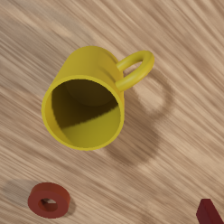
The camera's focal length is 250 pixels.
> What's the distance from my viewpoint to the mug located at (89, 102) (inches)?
12
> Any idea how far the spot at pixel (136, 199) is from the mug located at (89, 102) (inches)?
7
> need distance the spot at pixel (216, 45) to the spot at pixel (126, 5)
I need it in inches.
4
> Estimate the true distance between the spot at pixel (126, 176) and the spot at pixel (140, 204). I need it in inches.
3
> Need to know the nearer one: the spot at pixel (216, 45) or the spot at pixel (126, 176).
spot at pixel (216, 45)
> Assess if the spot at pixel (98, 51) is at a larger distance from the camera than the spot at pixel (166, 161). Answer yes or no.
No.
